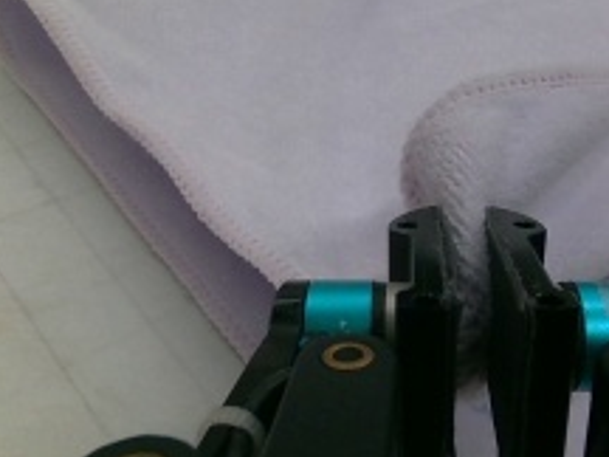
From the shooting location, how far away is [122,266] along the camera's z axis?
0.530ft

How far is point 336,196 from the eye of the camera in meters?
0.175

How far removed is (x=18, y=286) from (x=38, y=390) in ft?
0.094

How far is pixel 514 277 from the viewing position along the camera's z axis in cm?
8.0

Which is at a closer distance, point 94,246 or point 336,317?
point 336,317

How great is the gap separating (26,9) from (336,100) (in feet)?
0.313

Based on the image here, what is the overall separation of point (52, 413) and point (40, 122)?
9.5 centimetres

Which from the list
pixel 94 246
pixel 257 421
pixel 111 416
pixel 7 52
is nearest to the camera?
pixel 257 421

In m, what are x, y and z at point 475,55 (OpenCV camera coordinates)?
(0.071, -0.072, 0.246)

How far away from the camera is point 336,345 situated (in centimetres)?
7.2

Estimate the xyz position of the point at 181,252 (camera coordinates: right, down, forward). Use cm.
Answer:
(-3.0, 0.6, 16.0)

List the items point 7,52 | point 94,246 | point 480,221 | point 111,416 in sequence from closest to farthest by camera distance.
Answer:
point 480,221 → point 111,416 → point 94,246 → point 7,52

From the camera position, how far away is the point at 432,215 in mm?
101

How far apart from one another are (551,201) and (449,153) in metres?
0.051

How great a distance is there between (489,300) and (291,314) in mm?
32

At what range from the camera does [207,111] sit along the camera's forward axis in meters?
0.192

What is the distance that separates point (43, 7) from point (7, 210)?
0.057 m

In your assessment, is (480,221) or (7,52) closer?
(480,221)

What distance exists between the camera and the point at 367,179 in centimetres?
18.2

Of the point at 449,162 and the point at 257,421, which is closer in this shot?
the point at 257,421

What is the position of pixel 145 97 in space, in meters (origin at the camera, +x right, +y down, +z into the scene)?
(-0.043, -0.036, 0.177)

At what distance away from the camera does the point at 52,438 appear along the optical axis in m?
0.130

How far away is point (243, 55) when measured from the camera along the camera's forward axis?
8.62 inches
